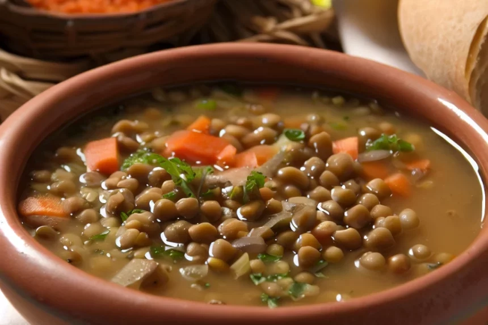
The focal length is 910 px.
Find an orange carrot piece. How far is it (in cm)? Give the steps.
Pixel: (200, 147)
Edge pixels: (166, 142), (235, 153)
Span in the image = √((235 − 166)² + (153 − 142)²) = 70 px
Real span ≈ 2.2 cm
Depth = focal length × real span ÷ span in the image = 910 × 2.2 ÷ 70 = 28.6 cm
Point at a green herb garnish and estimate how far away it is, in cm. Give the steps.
Pixel: (171, 167)
Edge pixels: (131, 154), (201, 176)
Span in the image = √((201 − 131)² + (176 − 154)²) = 73 px
Real span ≈ 2.2 cm
Depth = focal length × real span ÷ span in the image = 910 × 2.2 ÷ 73 = 27.4 cm
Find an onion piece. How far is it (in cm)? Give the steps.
Pixel: (135, 273)
Edge pixels: (114, 282), (156, 262)
Span in the image = √((156 − 114)² + (282 − 262)²) = 47 px
Real span ≈ 1.2 cm
Depth = focal length × real span ÷ span in the image = 910 × 1.2 ÷ 47 = 23.2 cm
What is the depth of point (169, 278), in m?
0.24
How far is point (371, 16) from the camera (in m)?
0.38
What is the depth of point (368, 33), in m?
0.38
